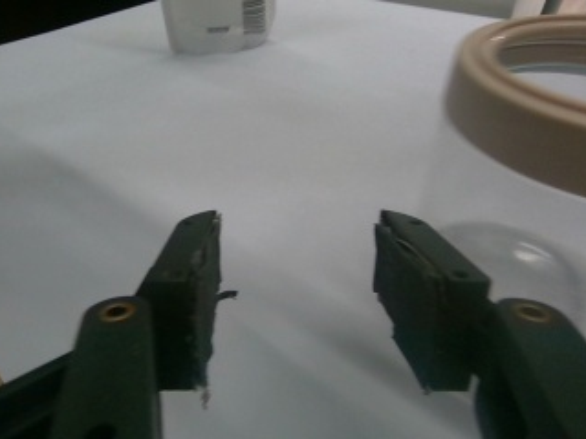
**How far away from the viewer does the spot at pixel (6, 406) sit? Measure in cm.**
Depth: 5.5 cm.

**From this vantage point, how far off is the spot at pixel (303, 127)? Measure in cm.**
I'd say 26.5 cm.

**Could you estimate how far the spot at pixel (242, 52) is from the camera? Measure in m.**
Roughly 0.363 m from the viewpoint.

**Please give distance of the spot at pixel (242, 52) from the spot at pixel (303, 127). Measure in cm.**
14.6 cm or so.

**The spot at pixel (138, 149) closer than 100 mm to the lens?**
No.

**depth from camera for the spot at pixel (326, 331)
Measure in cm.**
About 15.2 cm.

